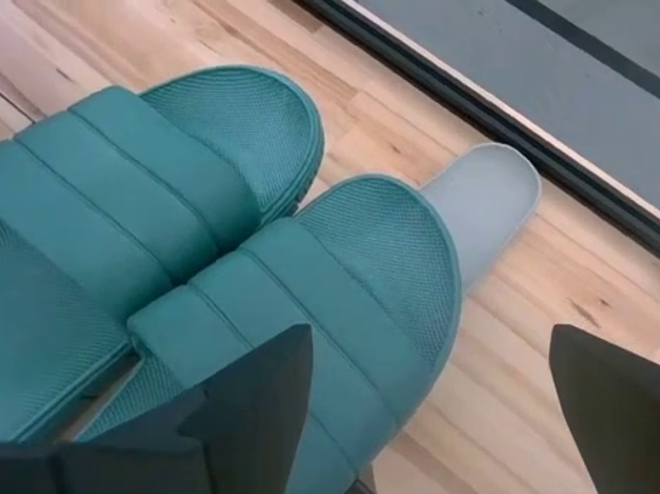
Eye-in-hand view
- The gripper needs to line up with the grey slide; what side-to-side move does that take?
- right 2.4 inches
- Report the depth value at the grey slide.
- about 15.1 inches
